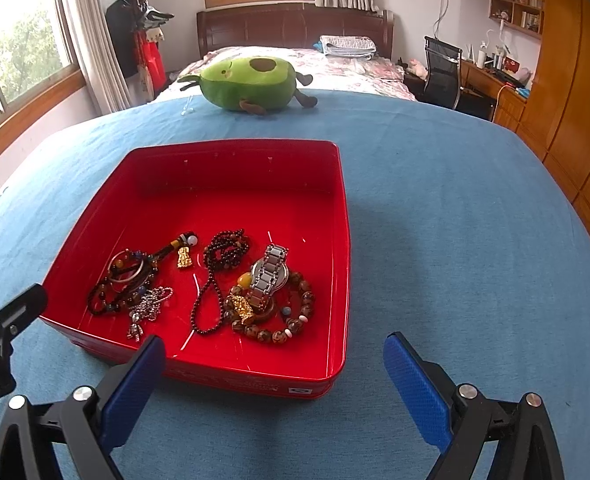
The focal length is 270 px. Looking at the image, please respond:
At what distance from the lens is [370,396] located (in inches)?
6.94

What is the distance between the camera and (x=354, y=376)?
0.614 feet

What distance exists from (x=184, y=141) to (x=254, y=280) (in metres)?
0.319

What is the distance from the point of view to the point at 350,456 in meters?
0.147

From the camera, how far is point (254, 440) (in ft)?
0.508

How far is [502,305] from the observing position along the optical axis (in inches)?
8.66

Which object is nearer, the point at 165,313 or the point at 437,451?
the point at 437,451

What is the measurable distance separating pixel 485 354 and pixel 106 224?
0.413 metres

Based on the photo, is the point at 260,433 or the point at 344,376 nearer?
the point at 260,433

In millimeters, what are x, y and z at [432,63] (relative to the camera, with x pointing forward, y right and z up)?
(1688, 1155, 1463)

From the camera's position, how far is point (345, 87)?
58.08 inches

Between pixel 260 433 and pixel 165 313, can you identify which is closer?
pixel 260 433

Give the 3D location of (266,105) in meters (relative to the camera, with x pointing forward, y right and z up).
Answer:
(0.449, -0.047, 0.245)

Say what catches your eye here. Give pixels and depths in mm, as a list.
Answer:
- plush toy (250,82): 418 mm
- red tray (230,164): 299 mm
- watch (270,272): 218 mm

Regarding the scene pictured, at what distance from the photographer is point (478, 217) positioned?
29.9cm

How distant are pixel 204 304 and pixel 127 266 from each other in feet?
0.320

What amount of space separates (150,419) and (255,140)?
0.283 meters

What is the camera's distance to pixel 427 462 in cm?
13.7
